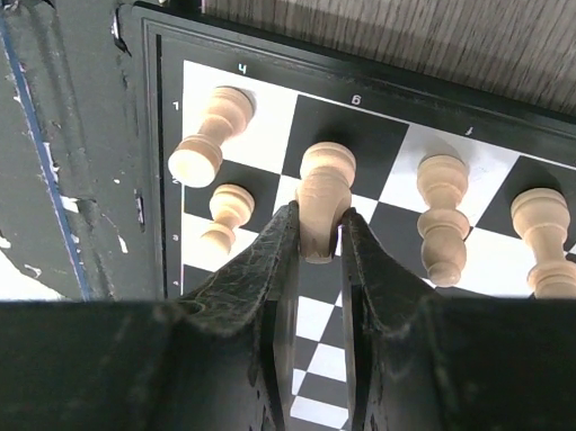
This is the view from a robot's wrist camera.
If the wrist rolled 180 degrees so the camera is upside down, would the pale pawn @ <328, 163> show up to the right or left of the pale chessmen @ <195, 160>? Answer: left
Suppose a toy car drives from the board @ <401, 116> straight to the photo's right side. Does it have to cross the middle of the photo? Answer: no
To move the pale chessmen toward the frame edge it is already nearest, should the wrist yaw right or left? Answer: right
